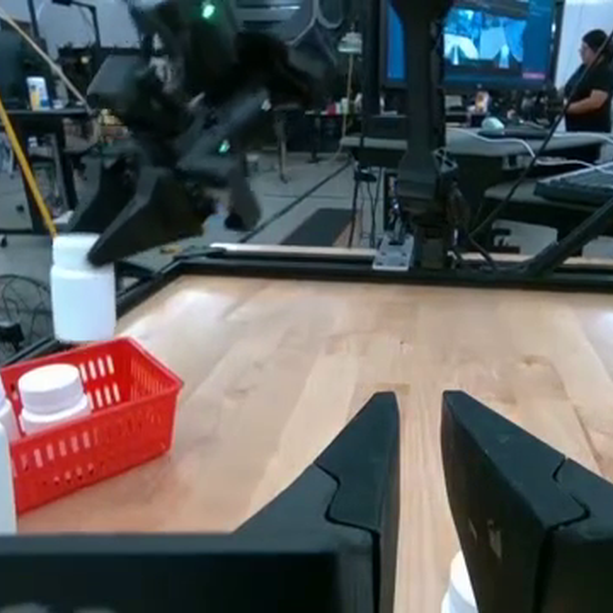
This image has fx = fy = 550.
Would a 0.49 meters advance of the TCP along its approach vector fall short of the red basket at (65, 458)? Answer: No.
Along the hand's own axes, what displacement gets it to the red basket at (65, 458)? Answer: In gripper coordinates, the offset from the fingertips to the red basket at (65, 458) is 0.205 meters to the left, 0.155 meters down and 0.204 meters forward.
